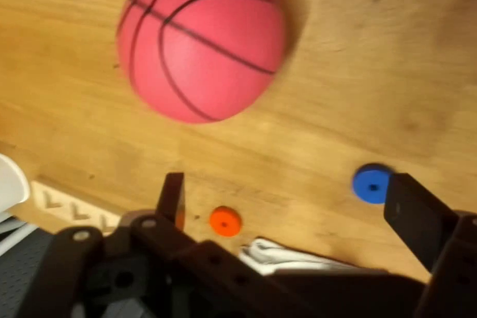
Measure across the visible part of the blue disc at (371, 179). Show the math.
Real size ≈ 3.7 cm
Edges: (365, 202), (376, 163)
Size in pixels = sqrt((376 - 365)^2 + (202 - 163)^2) = 41 px
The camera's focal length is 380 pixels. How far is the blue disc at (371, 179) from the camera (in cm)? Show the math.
Depth = focal length * real size / size in pixels = 380 * 3.7 / 41 = 34.3 cm
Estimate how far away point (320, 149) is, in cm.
35.0
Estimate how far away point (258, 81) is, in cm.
26.6
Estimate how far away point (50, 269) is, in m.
0.09
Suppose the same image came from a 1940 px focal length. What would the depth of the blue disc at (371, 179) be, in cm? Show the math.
Depth = focal length * real size / size in pixels = 1940 * 3.7 / 41 = 175.1 cm
